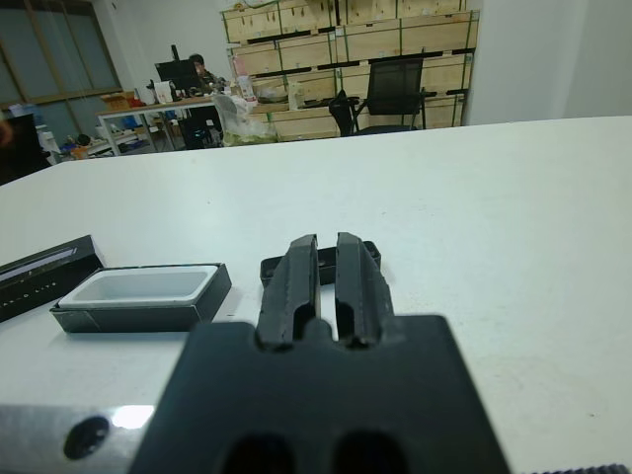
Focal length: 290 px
Q1. What is the distance between the camera and the box @ (x=161, y=298), in millimetres?
A1. About 199 mm.

Q2. What would the box @ (x=161, y=298) measure tip to tip, in millimetres?
A2. About 115 mm.

